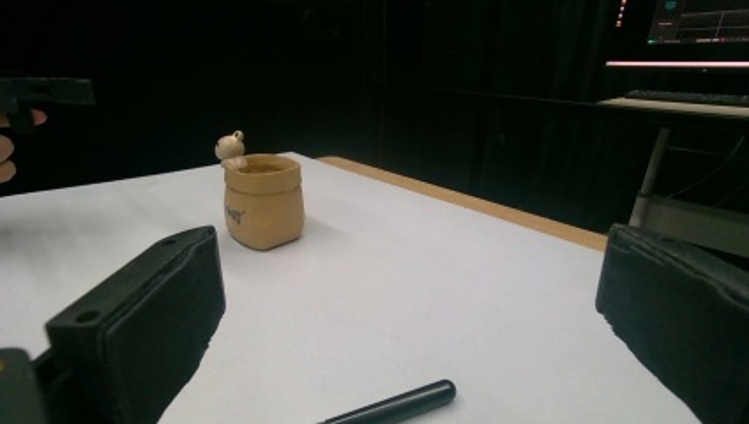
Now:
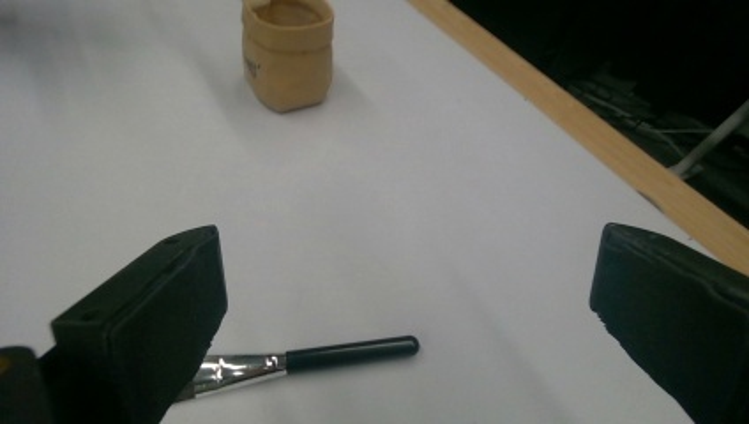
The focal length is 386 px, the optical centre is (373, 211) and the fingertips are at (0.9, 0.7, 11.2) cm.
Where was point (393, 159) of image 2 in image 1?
[376, 265]
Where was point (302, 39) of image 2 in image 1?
[279, 181]
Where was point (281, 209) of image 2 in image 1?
[284, 315]
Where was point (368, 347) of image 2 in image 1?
[405, 399]
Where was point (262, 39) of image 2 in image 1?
[244, 187]
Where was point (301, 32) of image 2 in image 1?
[277, 175]
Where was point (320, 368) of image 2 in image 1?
out of view
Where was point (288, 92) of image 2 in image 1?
[272, 229]
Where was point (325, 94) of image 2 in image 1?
[301, 232]
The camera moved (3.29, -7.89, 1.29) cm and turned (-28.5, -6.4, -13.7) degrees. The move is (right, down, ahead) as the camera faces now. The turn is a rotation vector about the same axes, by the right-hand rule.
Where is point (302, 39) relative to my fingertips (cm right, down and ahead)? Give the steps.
Match in image 1: (279, 181)
Lens distortion: small
Corrected for the turn = (279, 181) rotated by (28.5, 6.4, 13.7) degrees = (348, -56)
Disparity in y = -56 - 39 = -95 px
Pixels from centre = -56 - 211 = -267 px
Depth = (focal length * move down - pixels from centre * move ahead) / disparity = (386 * (-7.89) - (-267) * 1.29) / (-95) = (-3045.54 - (-344.43)) / (-95) = -2701.11 / (-95) = 28.4 cm
Right of the camera = (x - centre x) * depth / focal length = (302 - 373) * 28.4 / 386 = -5.2 cm
Down from the camera = (y - centre y) * depth / focal length = (39 - 211) * 28.4 / 386 = -12.7 cm
From the fingertips = (right, down, depth) - fingertips = (-5.2, -12.7, 28.4) - (0.9, 0.7, 11.2) = (-6.1, -13.4, 17.2) cm
Between the fingers? no
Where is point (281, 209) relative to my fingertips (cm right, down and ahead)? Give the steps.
Match in image 1: (284, 315)
Lens distortion: small
Corrected for the turn = (284, 315) rotated by (28.5, 6.4, 13.7) degrees = (330, 102)
Disparity in y = 102 - 209 = -107 px
Pixels from centre = 102 - 211 = -109 px
Depth = (focal length * move down - pixels from centre * move ahead) / disparity = (386 * (-7.89) - (-109) * 1.29) / (-107) = (-3045.54 - (-140.61)) / (-107) = -2904.93 / (-107) = 27.1 cm
Right of the camera = (x - centre x) * depth / focal length = (281 - 373) * 27.1 / 386 = -6.5 cm
Down from the camera = (y - centre y) * depth / focal length = (209 - 211) * 27.1 / 386 = -0.1 cm
From the fingertips = (right, down, depth) - fingertips = (-6.5, -0.1, 27.1) - (0.9, 0.7, 11.2) = (-7.4, -0.8, 15.9) cm
Between the fingers? no
